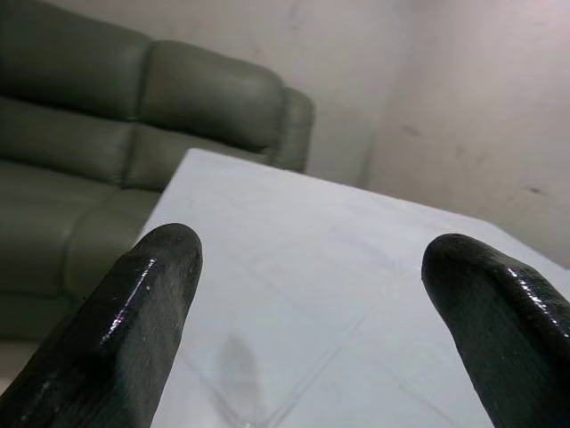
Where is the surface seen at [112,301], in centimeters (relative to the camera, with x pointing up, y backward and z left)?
(-1.5, -6.3, 3.1)

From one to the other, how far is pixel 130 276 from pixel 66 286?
0.960 m

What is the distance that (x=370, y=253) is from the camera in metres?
0.465

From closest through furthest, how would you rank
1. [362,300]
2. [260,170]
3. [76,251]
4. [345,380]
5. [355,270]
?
[345,380], [362,300], [355,270], [260,170], [76,251]

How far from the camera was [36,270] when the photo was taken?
2.748 feet

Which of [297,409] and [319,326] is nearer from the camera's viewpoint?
[297,409]

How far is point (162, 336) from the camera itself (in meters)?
0.075

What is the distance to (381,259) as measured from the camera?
46.0cm

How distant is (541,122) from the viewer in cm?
90.5

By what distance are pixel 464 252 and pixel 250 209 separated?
42.0 cm

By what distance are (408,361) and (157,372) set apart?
0.244 metres

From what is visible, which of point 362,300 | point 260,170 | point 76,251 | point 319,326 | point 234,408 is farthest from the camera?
point 76,251

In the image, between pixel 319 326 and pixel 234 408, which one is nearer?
pixel 234 408

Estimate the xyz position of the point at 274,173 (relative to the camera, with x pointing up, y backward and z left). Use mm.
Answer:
(82, -736, 31)

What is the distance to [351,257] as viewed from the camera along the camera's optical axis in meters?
0.436

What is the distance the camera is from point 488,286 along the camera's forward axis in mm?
75

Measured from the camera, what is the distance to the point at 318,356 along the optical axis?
0.814 feet

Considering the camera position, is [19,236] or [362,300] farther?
[19,236]

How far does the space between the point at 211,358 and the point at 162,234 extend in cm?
15.4

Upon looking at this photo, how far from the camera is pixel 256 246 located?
0.384 metres

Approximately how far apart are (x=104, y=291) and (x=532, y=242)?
102.0 cm

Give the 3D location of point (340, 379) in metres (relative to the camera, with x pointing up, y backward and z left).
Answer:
(-0.107, -0.233, -0.033)

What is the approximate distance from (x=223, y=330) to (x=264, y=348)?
0.101 feet
